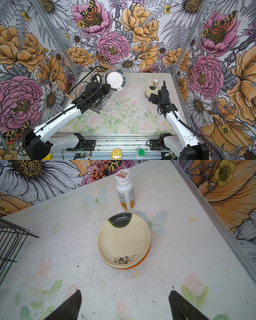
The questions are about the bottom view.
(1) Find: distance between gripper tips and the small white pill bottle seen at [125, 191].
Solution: 25.0 centimetres.
